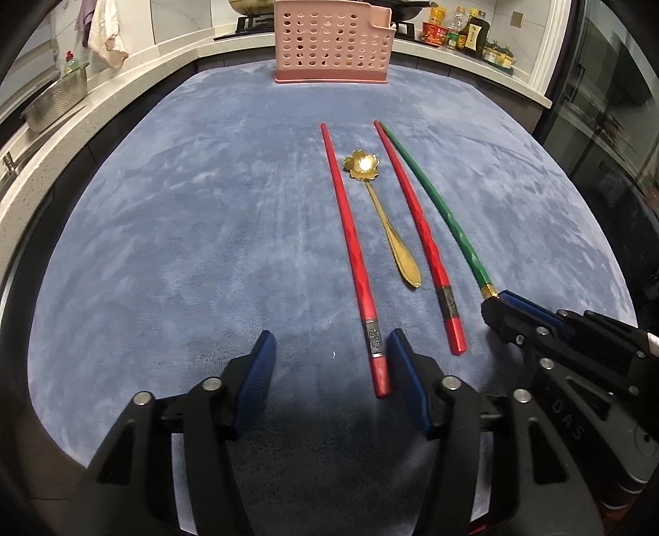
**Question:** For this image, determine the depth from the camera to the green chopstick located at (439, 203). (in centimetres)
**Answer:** Around 17.9cm.

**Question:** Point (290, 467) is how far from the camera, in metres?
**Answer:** Depth: 0.090m.

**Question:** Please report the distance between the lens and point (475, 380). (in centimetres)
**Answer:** That's 11.3cm.

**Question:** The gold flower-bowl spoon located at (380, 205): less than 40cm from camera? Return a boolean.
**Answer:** True

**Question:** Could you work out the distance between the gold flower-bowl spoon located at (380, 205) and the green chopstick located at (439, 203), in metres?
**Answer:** Roughly 0.049m in a straight line.

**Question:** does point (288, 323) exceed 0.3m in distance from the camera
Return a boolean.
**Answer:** False

